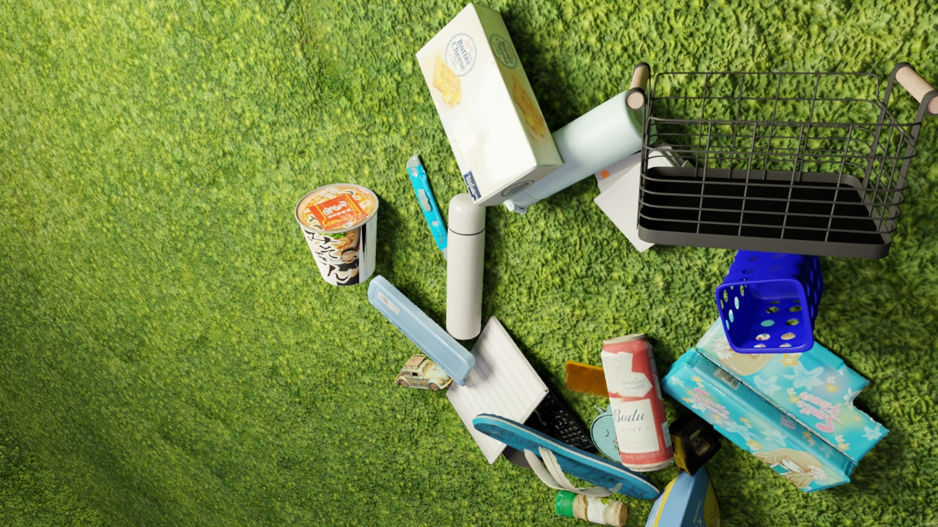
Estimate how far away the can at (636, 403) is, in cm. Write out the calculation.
Opposite edges: (623, 336), (650, 471)
Physical size across the view: about 17.9 cm
Apparent size = sqrt((650 - 623)^2 + (471 - 336)^2) = 138 px
Focal length: about 670 px
Depth = focal length * physical size / apparent size = 670 * 17.9 / 138 = 86.9 cm
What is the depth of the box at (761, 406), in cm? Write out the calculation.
Opposite edges: (700, 339), (865, 455)
Physical size across the view: about 24.2 cm
Apparent size = sqrt((865 - 700)^2 + (455 - 339)^2) = 202 px
Depth = focal length * physical size / apparent size = 670 * 24.2 / 202 = 80.3 cm
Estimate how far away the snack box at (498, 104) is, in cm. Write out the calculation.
Opposite edges: (450, 21), (521, 190)
Physical size across the view: about 21.5 cm
Apparent size = sqrt((521 - 450)^2 + (190 - 21)^2) = 183 px
Depth = focal length * physical size / apparent size = 670 * 21.5 / 183 = 78.7 cm
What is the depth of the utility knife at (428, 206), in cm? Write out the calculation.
Opposite edges: (410, 158), (445, 257)
Physical size across the view: about 15.3 cm
Apparent size = sqrt((445 - 410)^2 + (257 - 158)^2) = 105 px
Depth = focal length * physical size / apparent size = 670 * 15.3 / 105 = 97.6 cm
